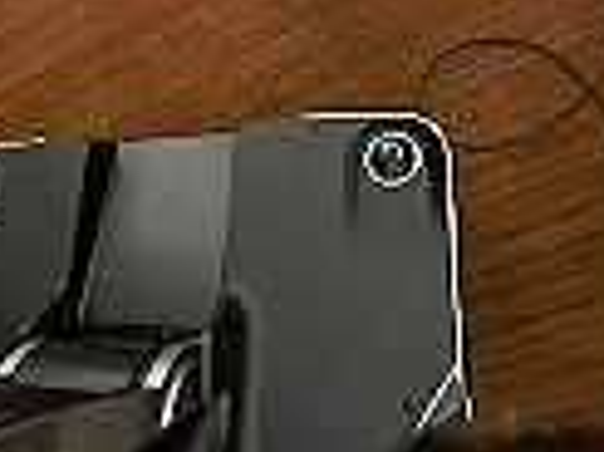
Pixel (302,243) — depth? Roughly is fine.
approximately 438 millimetres
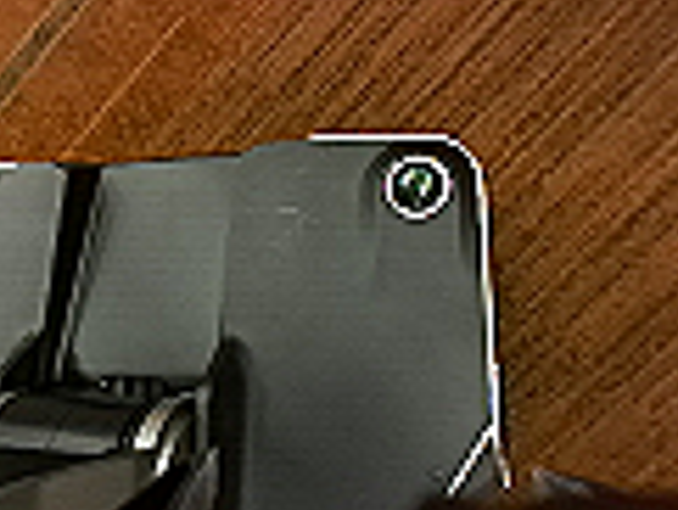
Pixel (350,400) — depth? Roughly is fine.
approximately 409 millimetres
